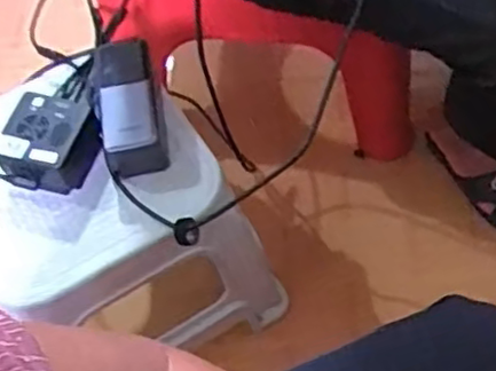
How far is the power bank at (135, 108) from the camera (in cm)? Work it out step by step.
Edges: (115, 41), (142, 175)
Physical span ≈ 13.1 cm
Apparent span = √((142 − 115)² + (175 − 41)²) = 137 px
Focal length ≈ 750 px
Distance = focal length × physical span / apparent span = 750 × 13.1 / 137 = 71.7 cm
